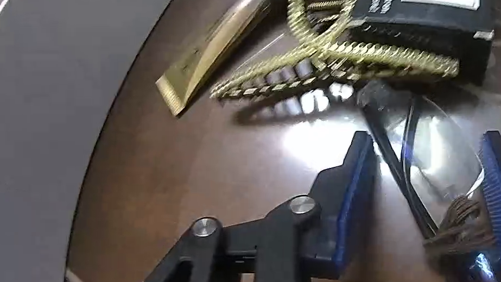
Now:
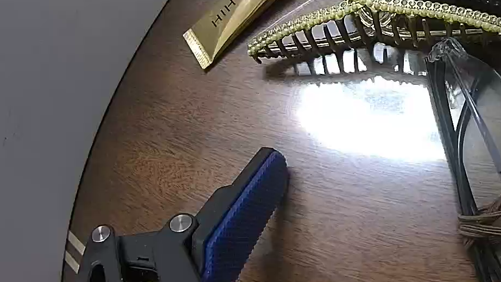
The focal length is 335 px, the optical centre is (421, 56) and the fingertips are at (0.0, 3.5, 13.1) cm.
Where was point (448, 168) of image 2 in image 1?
[404, 199]
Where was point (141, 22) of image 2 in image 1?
[117, 72]
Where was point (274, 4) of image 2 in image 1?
[239, 47]
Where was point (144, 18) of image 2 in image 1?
[119, 68]
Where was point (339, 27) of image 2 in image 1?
[295, 72]
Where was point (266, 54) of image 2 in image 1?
[230, 99]
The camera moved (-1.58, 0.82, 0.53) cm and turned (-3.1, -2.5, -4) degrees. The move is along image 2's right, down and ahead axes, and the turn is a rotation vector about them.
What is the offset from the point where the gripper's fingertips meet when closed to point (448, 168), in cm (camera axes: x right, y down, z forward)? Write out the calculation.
Same point in image 1: (404, 199)
Lens distortion: too large to triangulate
Depth by eye ~ 11.6 cm
Right of the camera = (x - centre x) * depth / focal length = (448 - 421) * 11.6 / 335 = 0.9 cm
Down from the camera = (y - centre y) * depth / focal length = (168 - 56) * 11.6 / 335 = 3.9 cm
Offset = (right, down, depth) - fingertips = (0.9, 3.9, 11.6) - (0.0, 3.5, 13.1) = (0.9, 0.4, -1.5) cm
If I closed now, would that point be between the fingertips? yes
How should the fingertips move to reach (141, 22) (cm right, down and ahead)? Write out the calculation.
Same point in image 1: (117, 72)
Lens distortion: too large to triangulate
Depth by eye ~ 14.7 cm
Right of the camera ~ -16.7 cm
Down from the camera ~ -2.0 cm
Offset = (right, down, depth) - fingertips = (-16.7, -2.0, 14.7) - (0.0, 3.5, 13.1) = (-16.7, -5.5, 1.6) cm
If I closed now, would that point be between the fingertips? no
